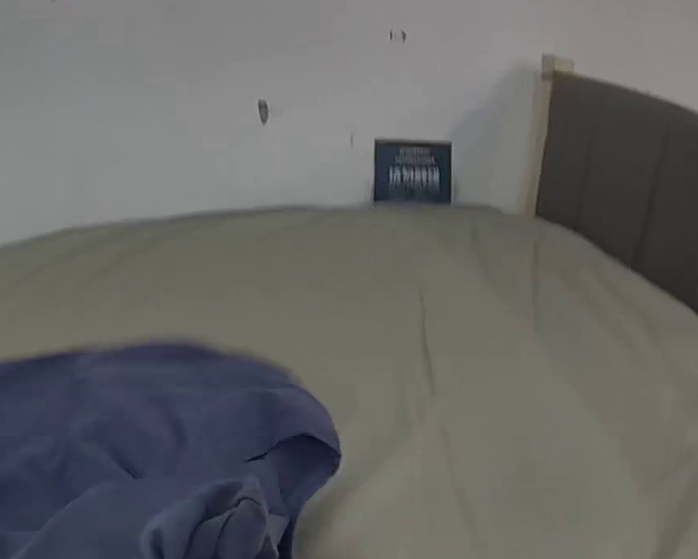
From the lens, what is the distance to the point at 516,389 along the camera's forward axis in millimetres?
429

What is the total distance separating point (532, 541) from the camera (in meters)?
0.28

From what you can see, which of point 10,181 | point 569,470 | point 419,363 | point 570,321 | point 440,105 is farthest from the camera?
point 440,105

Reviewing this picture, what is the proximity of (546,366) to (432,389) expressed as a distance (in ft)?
0.47

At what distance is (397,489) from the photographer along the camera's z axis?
1.029ft

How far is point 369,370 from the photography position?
43.2cm

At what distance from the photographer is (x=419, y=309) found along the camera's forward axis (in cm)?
54.4

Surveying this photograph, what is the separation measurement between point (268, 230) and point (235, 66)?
0.33 metres

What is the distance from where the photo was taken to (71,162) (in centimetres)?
76.7

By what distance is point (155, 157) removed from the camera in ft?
2.69

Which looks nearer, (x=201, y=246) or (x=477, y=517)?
(x=477, y=517)

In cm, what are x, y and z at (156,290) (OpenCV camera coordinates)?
(-23.5, 0.9, 54.1)

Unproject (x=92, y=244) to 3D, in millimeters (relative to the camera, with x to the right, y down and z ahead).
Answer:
(-409, -71, 679)

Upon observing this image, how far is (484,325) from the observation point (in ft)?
1.72

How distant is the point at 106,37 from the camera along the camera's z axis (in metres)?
0.70

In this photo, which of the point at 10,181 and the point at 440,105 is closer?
the point at 10,181

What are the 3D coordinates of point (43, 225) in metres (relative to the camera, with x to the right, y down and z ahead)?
(-0.595, -0.137, 0.791)

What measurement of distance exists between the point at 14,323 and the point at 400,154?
0.78 metres

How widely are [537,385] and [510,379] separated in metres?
0.03

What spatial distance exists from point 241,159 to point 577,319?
63.9cm

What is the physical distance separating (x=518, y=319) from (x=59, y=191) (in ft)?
2.68

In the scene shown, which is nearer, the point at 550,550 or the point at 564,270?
the point at 550,550

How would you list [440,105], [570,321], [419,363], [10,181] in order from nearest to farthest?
1. [419,363]
2. [570,321]
3. [10,181]
4. [440,105]
